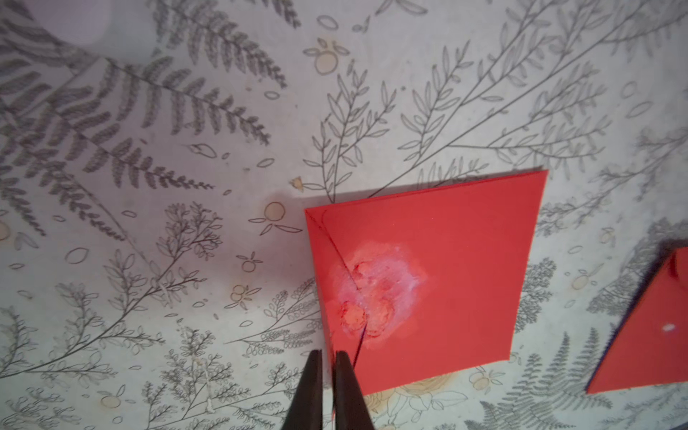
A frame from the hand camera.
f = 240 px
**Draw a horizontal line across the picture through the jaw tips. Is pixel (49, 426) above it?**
no

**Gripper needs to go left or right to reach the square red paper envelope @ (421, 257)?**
right

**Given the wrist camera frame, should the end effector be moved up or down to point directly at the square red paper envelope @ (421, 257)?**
up

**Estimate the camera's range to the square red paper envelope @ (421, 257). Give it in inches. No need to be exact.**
4

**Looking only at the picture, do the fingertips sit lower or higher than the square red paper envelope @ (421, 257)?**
lower

